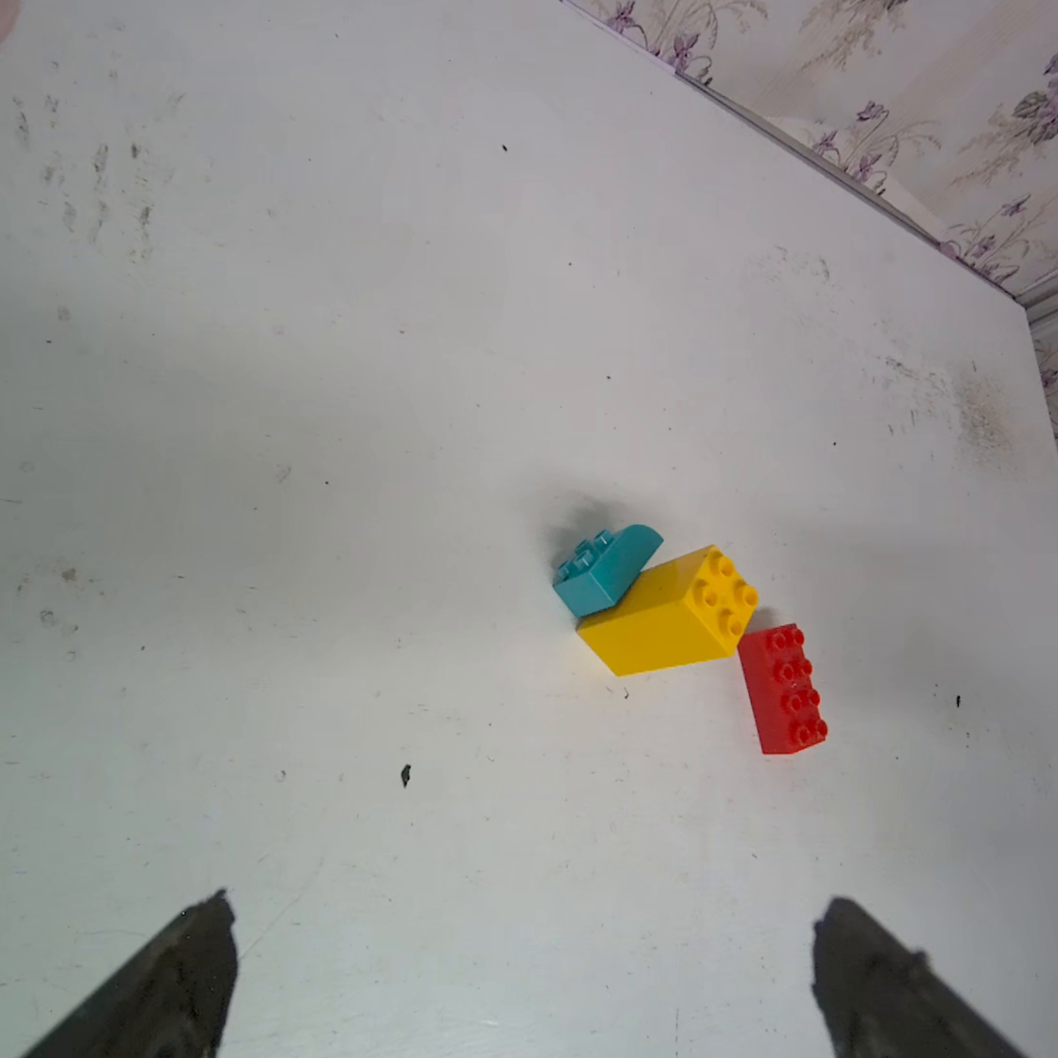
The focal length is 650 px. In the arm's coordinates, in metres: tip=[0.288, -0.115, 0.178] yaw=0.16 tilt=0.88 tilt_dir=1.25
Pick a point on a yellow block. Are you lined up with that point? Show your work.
Yellow block: at (670, 615)
Where the gripper would land if lowered straight down: (299, 837)
Offset right in the image ≈ 0.128 m
Offset up in the image ≈ 0.080 m
Image right, in the arm's axes = (cos(yaw), sin(yaw)) = (cos(0.16), sin(0.16)) = (0.987, 0.159)
Image up, in the arm's axes = (-sin(yaw), cos(yaw)) = (-0.159, 0.987)
Move = offset right × image right + offset up × image up = 0.128 × (0.987, 0.159) + 0.080 × (-0.159, 0.987) = (0.114, 0.099) m
Target = tip + move = (0.288, -0.115) + (0.114, 0.099) = (0.402, -0.016) m
Distance to move = √(0.114² + 0.099²) = 0.151 m
Lined up (within 0.02 m)? 0.151 ≥ 0.02, so no
